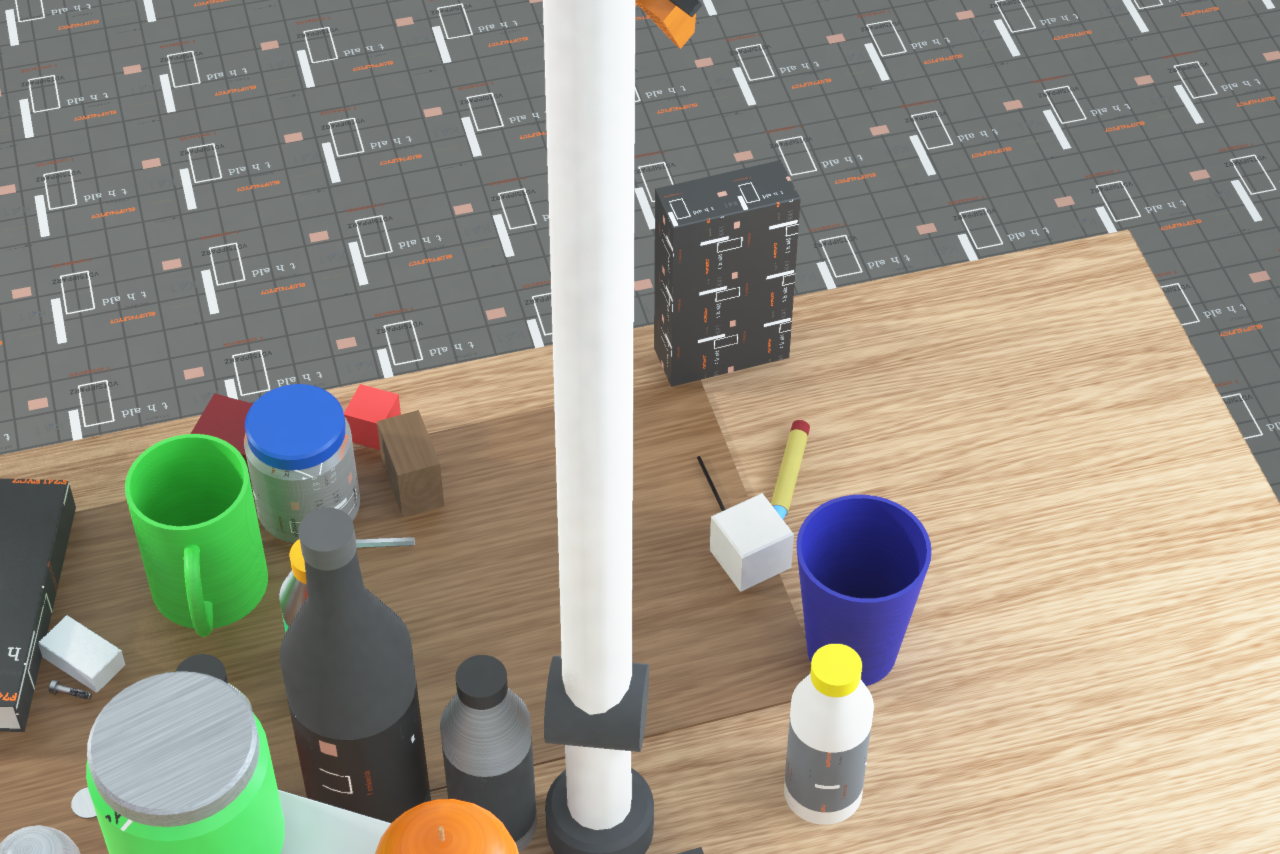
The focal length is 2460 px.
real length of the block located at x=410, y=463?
~0.07 m
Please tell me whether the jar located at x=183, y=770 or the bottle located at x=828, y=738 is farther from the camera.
The bottle
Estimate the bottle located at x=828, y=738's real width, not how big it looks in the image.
~0.05 m
